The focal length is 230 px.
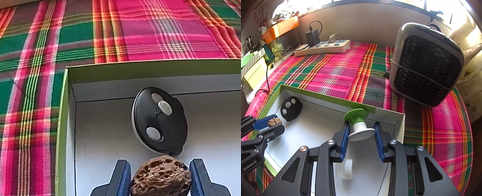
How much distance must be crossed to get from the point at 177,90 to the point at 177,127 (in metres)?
0.037

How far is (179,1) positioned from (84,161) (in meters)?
0.248

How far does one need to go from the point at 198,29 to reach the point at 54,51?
0.511 ft

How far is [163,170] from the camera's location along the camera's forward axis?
0.103 meters

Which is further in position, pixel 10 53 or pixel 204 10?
pixel 204 10

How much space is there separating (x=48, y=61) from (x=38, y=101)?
4.8 centimetres

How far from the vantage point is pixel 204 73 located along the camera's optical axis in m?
0.159

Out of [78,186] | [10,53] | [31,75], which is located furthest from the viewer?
[10,53]

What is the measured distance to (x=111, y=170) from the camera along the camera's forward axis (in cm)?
13.7

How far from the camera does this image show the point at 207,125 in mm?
155

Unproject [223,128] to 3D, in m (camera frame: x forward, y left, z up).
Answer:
(0.154, -0.073, -0.021)

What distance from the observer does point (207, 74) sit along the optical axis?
0.160 meters

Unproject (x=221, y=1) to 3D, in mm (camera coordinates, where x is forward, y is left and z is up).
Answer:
(301, -144, 147)

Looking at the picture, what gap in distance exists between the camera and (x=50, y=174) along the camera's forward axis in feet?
0.454

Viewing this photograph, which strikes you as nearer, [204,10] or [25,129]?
[25,129]

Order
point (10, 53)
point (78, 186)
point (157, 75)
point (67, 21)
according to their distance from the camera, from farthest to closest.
point (67, 21) > point (10, 53) > point (157, 75) > point (78, 186)

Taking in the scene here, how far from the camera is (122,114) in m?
0.163

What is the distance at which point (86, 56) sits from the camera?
0.685ft

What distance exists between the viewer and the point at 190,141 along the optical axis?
0.484 feet

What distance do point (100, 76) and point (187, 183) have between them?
89 mm

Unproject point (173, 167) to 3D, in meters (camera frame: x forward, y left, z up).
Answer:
(0.103, -0.025, -0.033)

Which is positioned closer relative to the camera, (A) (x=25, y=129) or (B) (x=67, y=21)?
(A) (x=25, y=129)

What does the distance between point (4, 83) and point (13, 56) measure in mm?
37
